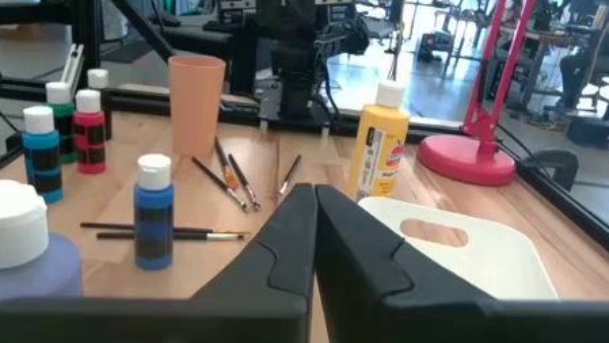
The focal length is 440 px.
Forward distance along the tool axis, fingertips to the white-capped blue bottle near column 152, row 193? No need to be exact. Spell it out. Twenty-three centimetres.
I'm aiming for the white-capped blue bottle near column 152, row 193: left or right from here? Left.
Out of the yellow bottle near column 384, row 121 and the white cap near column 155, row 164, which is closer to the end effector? The white cap.
